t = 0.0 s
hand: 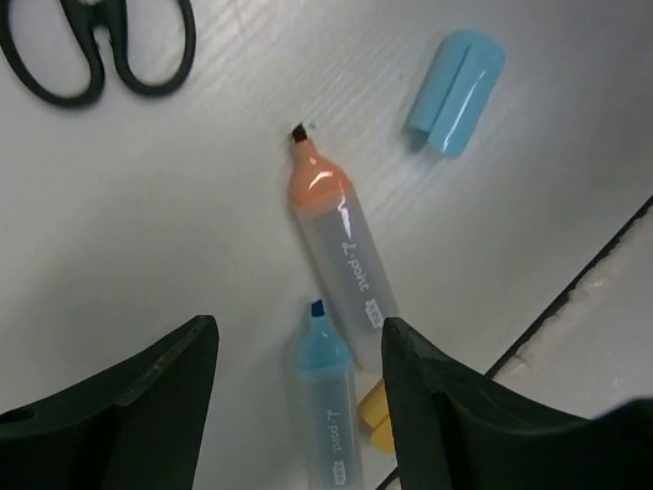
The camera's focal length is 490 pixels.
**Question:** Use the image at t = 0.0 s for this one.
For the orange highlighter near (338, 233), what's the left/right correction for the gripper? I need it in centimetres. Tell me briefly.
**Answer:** 1.4 centimeters to the right, approximately.

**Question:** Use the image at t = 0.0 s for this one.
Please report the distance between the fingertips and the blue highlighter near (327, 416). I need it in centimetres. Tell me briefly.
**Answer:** Approximately 7.0 centimeters.

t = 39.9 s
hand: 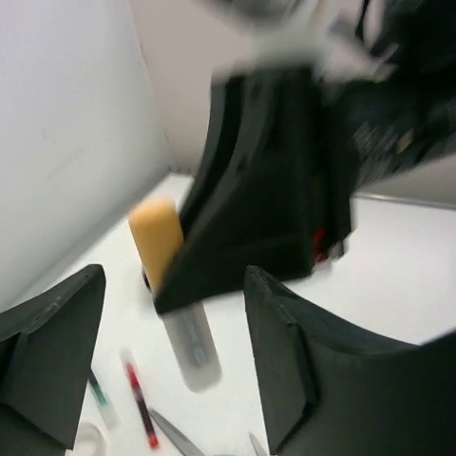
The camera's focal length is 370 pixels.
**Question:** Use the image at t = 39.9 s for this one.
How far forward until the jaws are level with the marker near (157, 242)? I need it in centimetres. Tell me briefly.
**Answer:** 3.3 centimeters from the fingertips.

